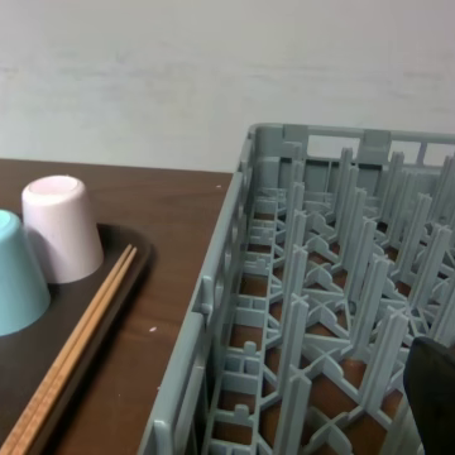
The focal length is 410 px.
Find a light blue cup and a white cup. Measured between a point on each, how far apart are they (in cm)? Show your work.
Light blue cup: pixel (0, 292), depth ~ 31.2 cm
White cup: pixel (58, 216), depth ~ 35.7 cm
Offset in the image plane ~ 6.6 cm
Depth offset = 35.7 - 31.2 = 4.5 cm
Straight-line distance = sqrt(offset in the image plane**2 + depth offset**2) = sqrt(6.6**2 + 4.5**2) = 8.0 cm
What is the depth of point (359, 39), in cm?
50.5
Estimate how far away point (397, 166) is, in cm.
48.5
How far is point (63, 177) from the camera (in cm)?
39.1
